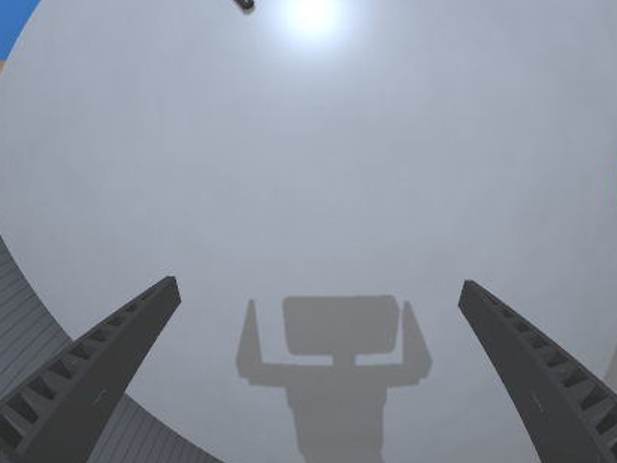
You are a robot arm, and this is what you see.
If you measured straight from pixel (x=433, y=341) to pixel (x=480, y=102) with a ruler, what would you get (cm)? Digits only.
18.7

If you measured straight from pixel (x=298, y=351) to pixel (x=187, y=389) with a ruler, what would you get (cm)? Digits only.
14.3

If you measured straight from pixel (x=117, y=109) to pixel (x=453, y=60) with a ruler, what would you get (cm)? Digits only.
22.8

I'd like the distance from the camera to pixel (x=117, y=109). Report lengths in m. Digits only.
0.156

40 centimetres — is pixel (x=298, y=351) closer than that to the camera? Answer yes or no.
yes

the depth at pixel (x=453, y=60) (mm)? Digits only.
136

